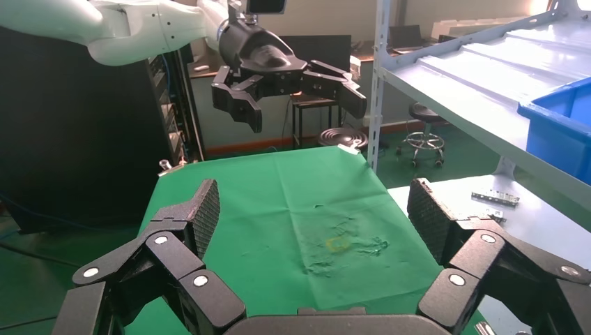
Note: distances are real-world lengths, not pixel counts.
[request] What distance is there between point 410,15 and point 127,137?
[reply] 2.29 meters
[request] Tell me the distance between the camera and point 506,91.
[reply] 0.50 meters
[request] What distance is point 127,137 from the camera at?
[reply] 1.61 meters
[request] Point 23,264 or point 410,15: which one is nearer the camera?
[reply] point 23,264
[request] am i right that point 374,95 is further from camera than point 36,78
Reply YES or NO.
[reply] NO
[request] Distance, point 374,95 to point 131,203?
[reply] 1.62 meters
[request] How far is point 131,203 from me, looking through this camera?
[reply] 1.79 meters
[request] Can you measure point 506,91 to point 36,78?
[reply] 1.82 meters
